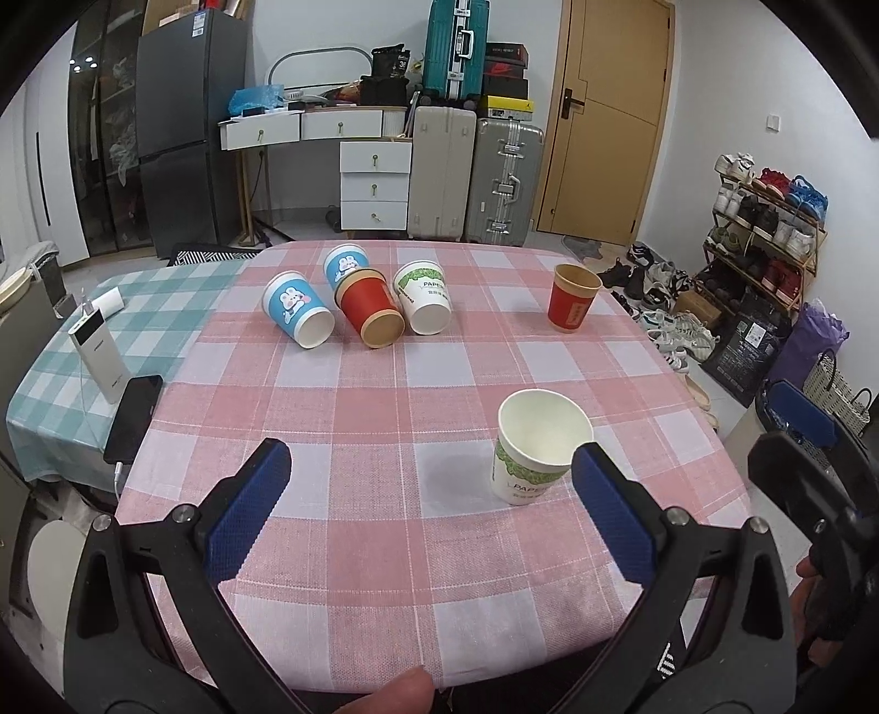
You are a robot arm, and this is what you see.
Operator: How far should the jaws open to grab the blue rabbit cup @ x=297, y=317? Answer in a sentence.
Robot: The true width of the blue rabbit cup @ x=297, y=317 is 0.061 m.
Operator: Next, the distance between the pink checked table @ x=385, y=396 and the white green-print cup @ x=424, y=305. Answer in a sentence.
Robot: A straight line from the pink checked table to the white green-print cup @ x=424, y=305 would be 0.123 m long.
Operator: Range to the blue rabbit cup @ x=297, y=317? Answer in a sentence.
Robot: The blue rabbit cup @ x=297, y=317 has a depth from the camera of 0.371 m.
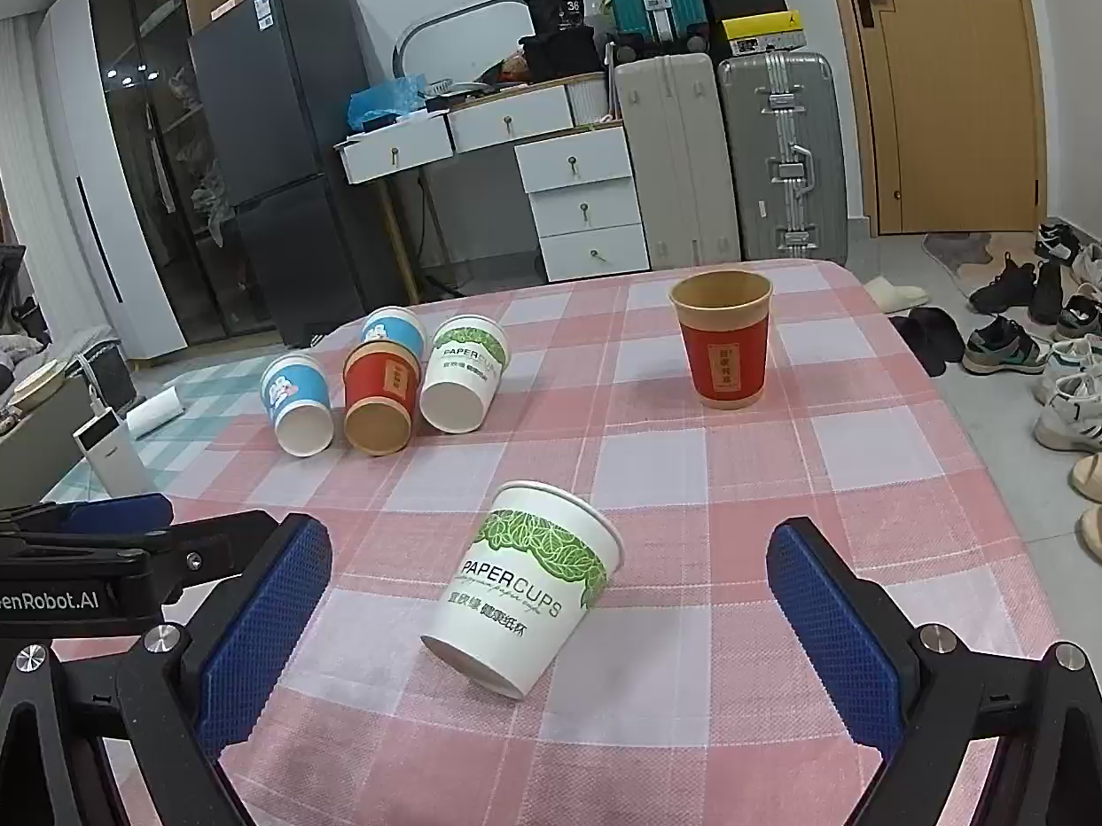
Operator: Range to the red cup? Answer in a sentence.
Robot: The red cup has a depth from the camera of 0.353 m.
